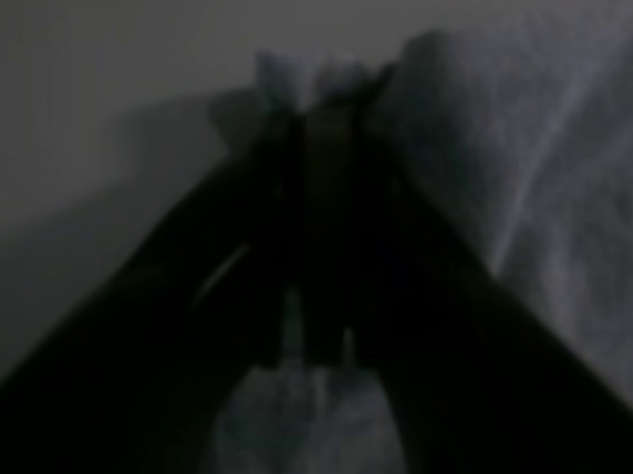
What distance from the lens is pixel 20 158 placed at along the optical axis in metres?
0.108

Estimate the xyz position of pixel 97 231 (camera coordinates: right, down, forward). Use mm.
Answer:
(-41, -1, 113)

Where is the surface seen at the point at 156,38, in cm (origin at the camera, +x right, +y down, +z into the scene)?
(-2.9, -3.7, 10.7)

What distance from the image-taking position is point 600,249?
0.436ft

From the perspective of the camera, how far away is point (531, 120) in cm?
12.0

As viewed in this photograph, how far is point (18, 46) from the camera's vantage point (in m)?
0.104

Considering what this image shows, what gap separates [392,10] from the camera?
0.113 metres

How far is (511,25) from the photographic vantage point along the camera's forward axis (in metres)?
0.117

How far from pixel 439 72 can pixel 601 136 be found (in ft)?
0.134

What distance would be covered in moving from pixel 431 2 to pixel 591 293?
0.239 feet

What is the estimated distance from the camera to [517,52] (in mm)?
118

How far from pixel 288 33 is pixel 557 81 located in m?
0.056

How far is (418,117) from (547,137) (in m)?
0.029

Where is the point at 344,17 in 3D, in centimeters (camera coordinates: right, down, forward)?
(0.5, -4.2, 11.2)

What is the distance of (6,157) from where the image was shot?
10.7cm

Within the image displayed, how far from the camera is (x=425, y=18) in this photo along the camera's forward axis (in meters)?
0.114
